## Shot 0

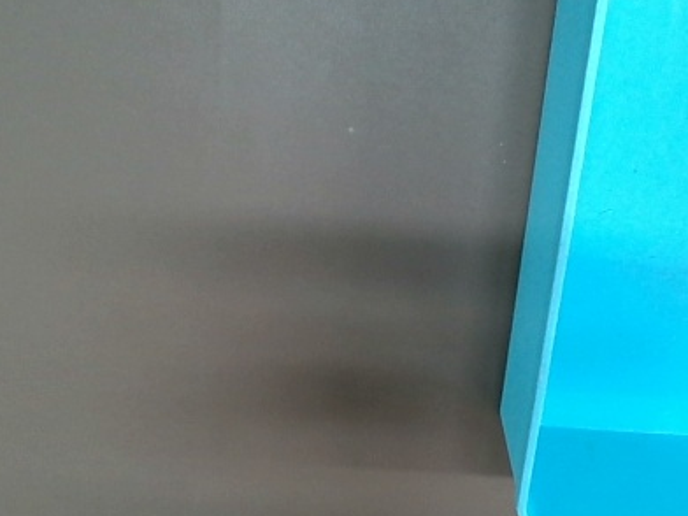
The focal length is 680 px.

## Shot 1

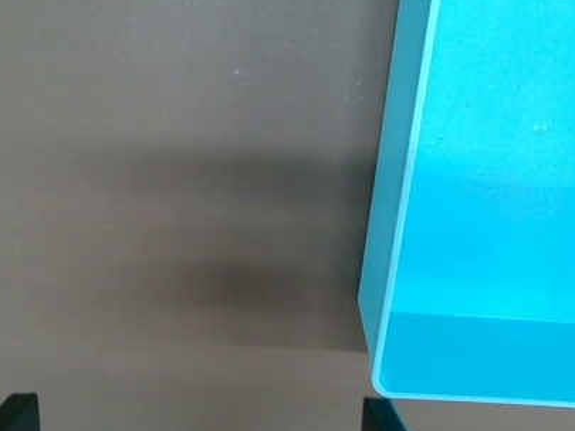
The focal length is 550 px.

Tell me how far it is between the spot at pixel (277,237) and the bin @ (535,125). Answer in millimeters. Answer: 201 millimeters.
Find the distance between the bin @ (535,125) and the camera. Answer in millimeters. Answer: 403 millimeters.
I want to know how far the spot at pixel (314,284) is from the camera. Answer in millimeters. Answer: 429 millimeters.
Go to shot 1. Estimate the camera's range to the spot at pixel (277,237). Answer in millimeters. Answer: 415 millimeters.
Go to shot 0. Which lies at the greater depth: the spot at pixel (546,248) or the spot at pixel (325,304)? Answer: The spot at pixel (325,304).
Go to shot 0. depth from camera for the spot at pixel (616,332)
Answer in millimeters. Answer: 406 millimeters.
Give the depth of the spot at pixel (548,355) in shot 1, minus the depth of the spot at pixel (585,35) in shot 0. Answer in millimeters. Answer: 108 millimeters.
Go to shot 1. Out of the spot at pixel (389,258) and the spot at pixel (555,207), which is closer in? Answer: The spot at pixel (389,258).
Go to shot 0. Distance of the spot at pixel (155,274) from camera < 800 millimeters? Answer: Yes.
